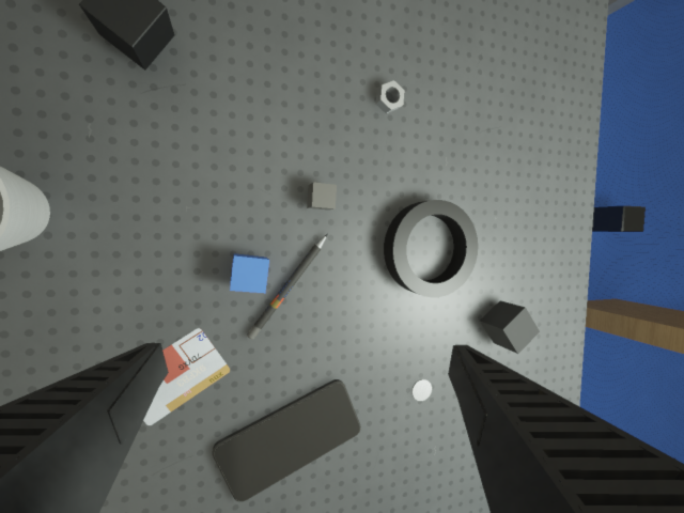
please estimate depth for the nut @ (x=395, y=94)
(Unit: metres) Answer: Looks like 0.361 metres.
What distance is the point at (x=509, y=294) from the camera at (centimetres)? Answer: Approximately 43.7 centimetres.
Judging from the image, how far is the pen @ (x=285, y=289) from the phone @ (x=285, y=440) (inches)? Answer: Just about 6.2 inches.
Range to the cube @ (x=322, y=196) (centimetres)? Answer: I'd say 32.8 centimetres.
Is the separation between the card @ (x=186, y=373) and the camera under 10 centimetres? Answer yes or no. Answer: No
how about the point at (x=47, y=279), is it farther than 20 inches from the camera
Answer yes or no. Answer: No
